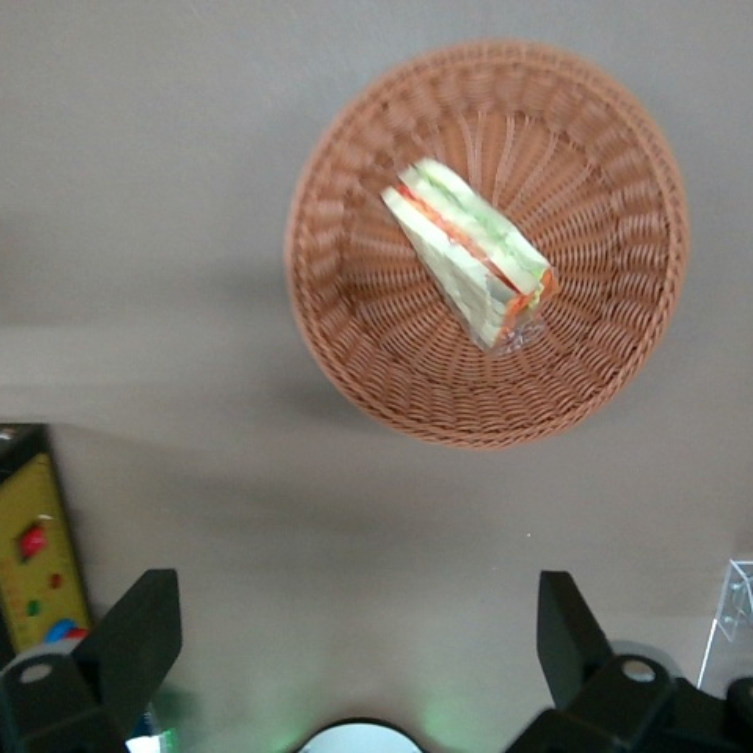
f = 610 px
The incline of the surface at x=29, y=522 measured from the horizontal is 89°.
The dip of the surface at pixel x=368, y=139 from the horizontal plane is 51°.
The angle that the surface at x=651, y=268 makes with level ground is 55°.
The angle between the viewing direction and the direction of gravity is 20°.
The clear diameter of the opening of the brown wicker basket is 274 millimeters.
